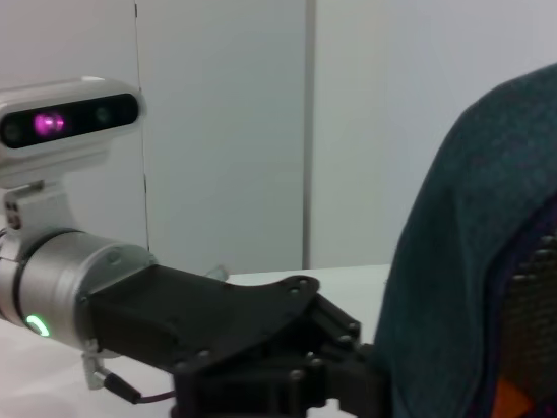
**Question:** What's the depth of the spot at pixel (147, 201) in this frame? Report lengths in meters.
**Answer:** I'd say 1.33 meters.

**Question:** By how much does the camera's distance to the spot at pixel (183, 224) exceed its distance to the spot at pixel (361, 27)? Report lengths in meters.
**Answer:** The spot at pixel (183, 224) sits 0.33 meters further back.

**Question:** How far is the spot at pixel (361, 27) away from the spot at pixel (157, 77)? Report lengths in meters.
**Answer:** roughly 0.44 meters

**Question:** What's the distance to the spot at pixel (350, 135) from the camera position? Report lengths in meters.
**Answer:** The camera is 1.11 meters from the spot at pixel (350, 135).

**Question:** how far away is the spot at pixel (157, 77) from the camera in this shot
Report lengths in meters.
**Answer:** It's roughly 1.24 meters from the lens.

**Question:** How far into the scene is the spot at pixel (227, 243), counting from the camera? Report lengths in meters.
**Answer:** 1.38 meters from the camera.

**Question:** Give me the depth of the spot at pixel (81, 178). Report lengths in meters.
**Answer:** Somewhere near 1.29 meters.

